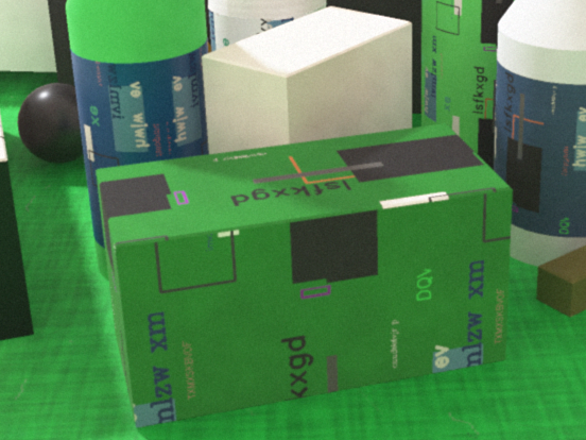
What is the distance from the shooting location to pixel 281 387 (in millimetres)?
408

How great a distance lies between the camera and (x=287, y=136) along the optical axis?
1.439ft

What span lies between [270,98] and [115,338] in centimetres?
10.7

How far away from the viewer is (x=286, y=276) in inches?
15.37

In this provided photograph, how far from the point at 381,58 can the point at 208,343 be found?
0.472 feet

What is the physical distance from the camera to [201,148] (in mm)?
471

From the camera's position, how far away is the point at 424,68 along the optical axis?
0.56m

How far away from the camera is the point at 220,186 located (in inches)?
16.03

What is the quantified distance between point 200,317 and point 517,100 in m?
0.16

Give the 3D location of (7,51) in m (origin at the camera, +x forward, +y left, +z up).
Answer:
(0.696, 0.165, 0.097)

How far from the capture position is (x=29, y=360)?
44.2 centimetres

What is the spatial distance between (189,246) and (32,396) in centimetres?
9.0

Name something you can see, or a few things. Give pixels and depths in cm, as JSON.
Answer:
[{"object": "box", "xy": [304, 269], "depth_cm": 39.1}, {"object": "bottle", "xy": [134, 34], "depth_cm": 43.8}]

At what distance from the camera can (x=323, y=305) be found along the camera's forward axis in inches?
15.69

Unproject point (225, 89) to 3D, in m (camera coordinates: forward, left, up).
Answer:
(0.451, 0.025, 0.049)
